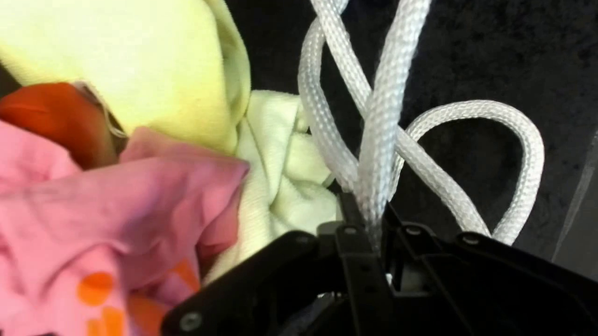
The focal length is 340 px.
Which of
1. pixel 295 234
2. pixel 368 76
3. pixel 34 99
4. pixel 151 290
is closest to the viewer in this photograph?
pixel 295 234

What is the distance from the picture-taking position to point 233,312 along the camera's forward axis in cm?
8.7

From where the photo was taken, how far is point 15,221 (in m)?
0.12

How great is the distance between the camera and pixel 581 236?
1.048 feet

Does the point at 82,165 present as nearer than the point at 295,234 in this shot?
No

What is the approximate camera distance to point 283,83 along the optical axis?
27.4 cm

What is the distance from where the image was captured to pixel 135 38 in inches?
7.83

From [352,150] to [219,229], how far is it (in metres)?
0.14

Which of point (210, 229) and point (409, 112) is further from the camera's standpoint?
point (409, 112)

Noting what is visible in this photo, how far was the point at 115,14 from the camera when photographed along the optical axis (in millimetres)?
195

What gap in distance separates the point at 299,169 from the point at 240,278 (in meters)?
0.16

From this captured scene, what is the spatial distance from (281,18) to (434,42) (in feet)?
0.40

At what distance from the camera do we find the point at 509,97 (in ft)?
0.93

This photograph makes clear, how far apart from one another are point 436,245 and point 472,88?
0.21 metres

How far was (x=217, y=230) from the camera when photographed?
8.24 inches

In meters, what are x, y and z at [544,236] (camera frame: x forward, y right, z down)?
(0.318, 0.226, 0.062)

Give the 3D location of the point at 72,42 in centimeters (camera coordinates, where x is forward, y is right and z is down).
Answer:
(20.0, -13.3, -7.5)

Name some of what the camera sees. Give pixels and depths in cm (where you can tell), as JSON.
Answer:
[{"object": "beetroot plushy", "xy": [61, 121], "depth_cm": 19.3}, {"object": "rope", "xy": [387, 103]}]
